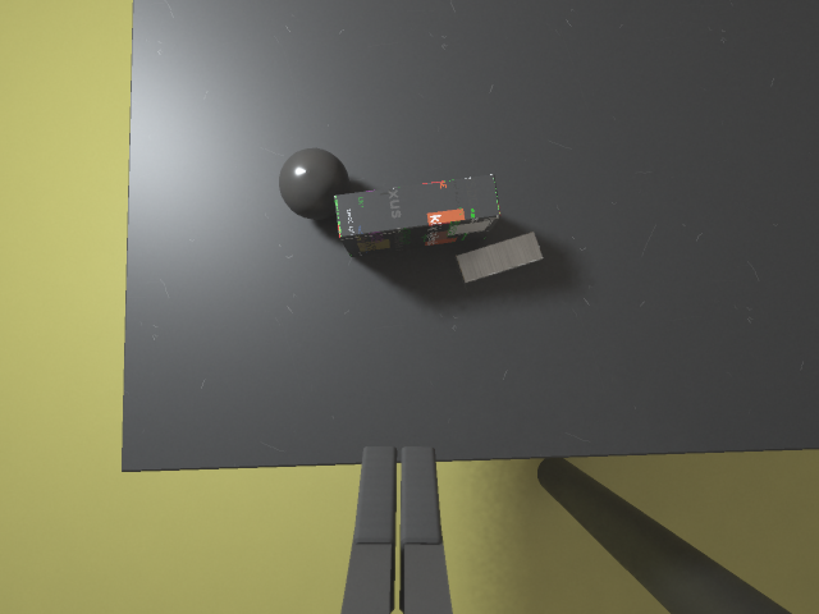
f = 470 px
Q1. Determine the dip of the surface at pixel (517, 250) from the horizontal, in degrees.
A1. 0 degrees

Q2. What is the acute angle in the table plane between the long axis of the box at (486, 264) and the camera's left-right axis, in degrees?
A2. 17 degrees

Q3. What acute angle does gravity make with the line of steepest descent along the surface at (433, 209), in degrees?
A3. 90 degrees

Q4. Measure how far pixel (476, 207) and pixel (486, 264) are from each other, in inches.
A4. 2.8 inches

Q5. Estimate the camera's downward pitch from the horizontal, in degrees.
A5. 85 degrees

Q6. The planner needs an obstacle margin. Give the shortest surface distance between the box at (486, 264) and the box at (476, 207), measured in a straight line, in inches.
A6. 0.3 inches

